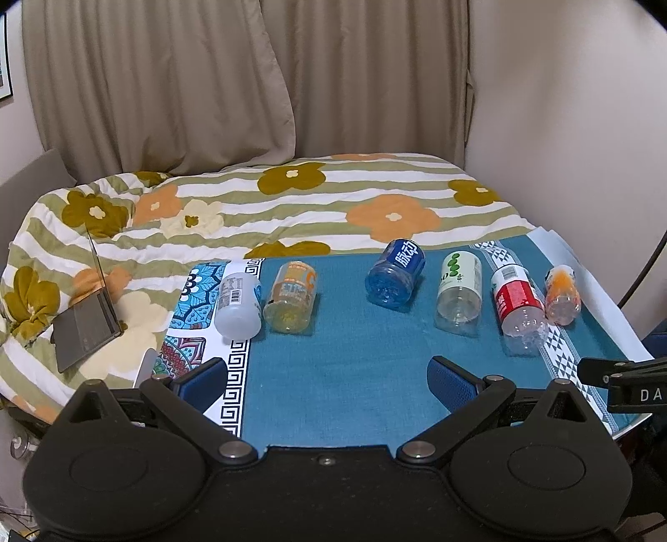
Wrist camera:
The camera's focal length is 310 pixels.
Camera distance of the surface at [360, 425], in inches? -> 12.0 inches
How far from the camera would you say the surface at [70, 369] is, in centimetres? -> 54.8 centimetres
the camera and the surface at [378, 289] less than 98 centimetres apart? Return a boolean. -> true
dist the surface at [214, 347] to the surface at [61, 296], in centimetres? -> 74.1 centimetres
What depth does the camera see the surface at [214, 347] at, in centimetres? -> 38.8 centimetres
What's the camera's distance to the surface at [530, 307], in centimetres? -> 33.1 centimetres
